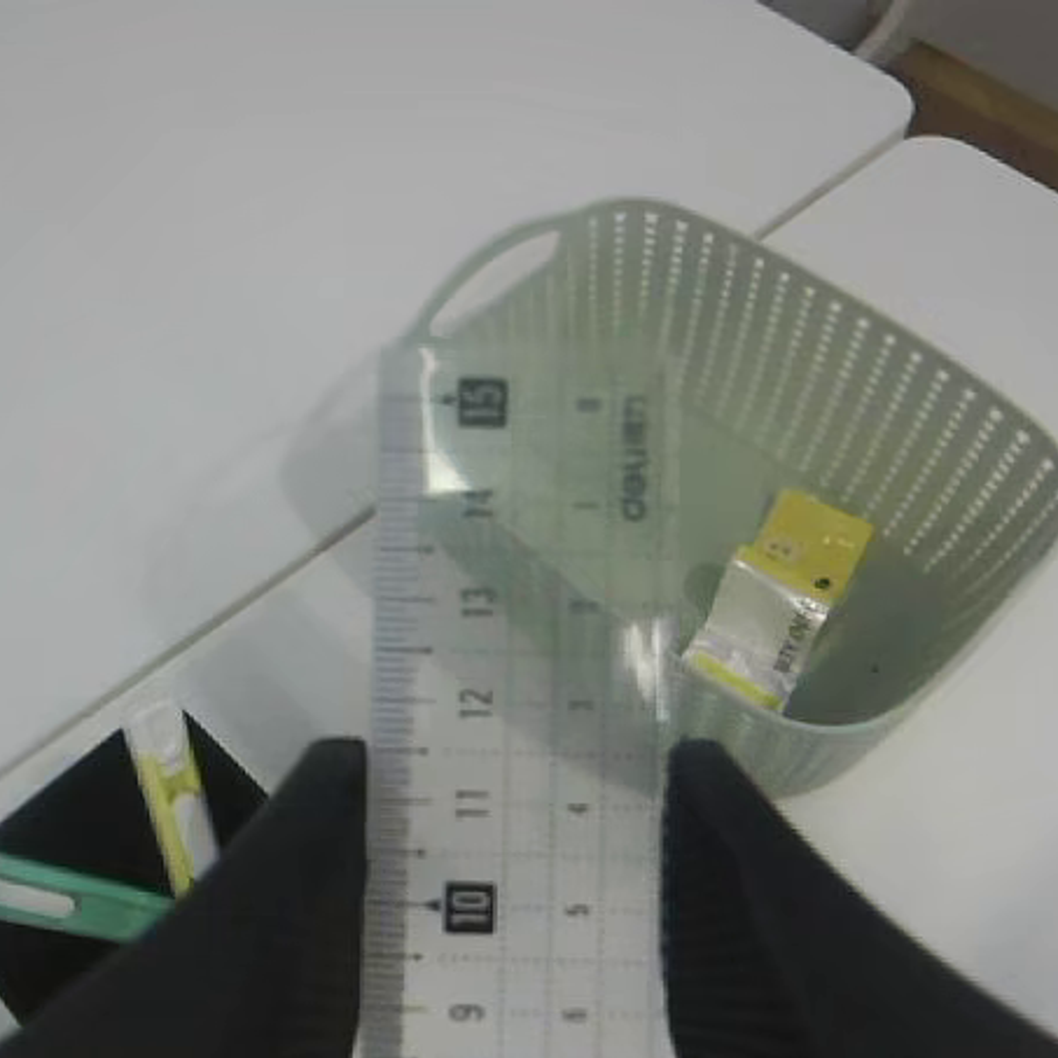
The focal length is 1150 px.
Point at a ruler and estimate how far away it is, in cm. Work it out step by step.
Pixel: (526, 503)
Endpoints: (372, 733), (657, 733)
Size in pixels = 657 - 372 = 285 px
True size ≈ 2.9 cm
Depth = focal length * true size / size in pixels = 1150 * 2.9 / 285 = 11.7 cm
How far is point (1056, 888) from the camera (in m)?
0.379
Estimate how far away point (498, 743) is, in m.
0.118
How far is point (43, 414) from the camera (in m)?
0.501
